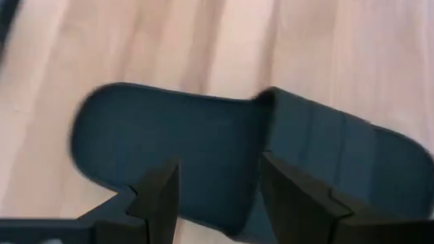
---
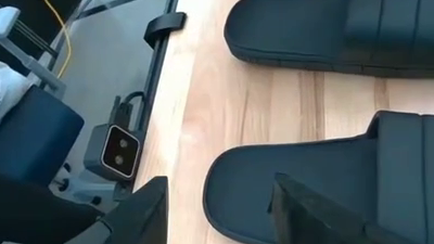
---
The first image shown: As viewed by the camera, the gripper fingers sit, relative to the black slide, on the right.
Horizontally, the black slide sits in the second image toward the right.
